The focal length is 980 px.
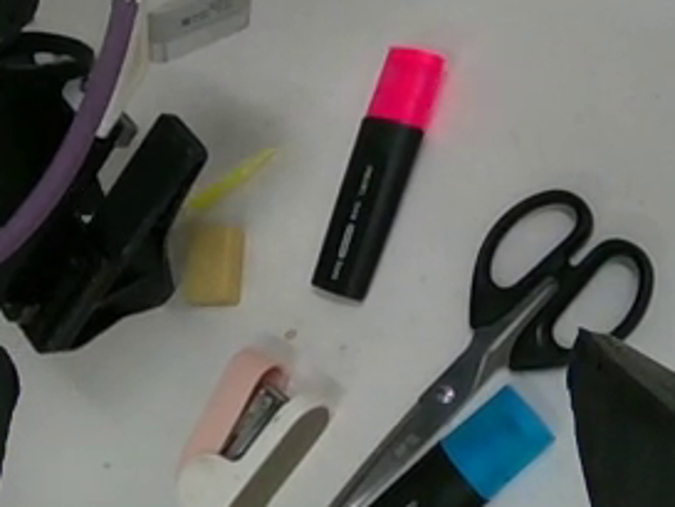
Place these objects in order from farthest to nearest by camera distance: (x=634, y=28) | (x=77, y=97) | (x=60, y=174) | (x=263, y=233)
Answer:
1. (x=263, y=233)
2. (x=634, y=28)
3. (x=77, y=97)
4. (x=60, y=174)

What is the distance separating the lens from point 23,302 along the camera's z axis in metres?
0.35

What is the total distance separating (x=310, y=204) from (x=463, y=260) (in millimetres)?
75

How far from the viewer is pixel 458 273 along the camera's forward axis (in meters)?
0.38

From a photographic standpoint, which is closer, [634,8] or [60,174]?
[60,174]

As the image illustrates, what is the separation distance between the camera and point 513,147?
38.3cm

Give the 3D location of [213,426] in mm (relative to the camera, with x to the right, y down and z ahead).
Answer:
(-48, 67, 380)

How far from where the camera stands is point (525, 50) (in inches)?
15.43

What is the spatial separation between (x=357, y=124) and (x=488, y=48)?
6.3 cm

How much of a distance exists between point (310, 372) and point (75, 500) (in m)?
0.12

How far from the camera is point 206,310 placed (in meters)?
0.42

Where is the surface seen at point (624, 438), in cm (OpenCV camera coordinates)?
(3.6, 2.4, 12.5)

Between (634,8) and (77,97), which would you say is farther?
(634,8)

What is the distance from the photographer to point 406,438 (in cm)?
36.6

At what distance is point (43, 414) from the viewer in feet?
1.47

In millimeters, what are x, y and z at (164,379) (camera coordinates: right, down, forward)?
(-75, 54, 423)

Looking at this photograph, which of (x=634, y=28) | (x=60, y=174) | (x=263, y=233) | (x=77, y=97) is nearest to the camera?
(x=60, y=174)

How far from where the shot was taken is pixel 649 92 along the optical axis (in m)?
0.36

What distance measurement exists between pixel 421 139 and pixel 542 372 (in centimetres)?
10.9

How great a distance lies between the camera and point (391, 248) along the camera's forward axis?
393 millimetres

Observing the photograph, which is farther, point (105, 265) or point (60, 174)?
point (105, 265)

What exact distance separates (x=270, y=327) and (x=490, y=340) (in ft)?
0.32
